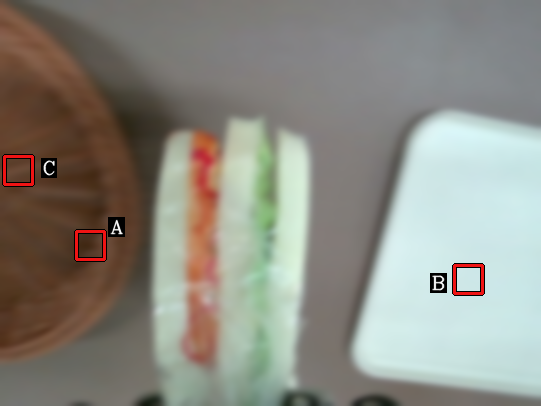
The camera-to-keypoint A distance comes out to 0.36 meters.
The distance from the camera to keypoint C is 0.35 meters.
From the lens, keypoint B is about 0.39 meters away.
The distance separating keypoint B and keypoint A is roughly 0.34 meters.
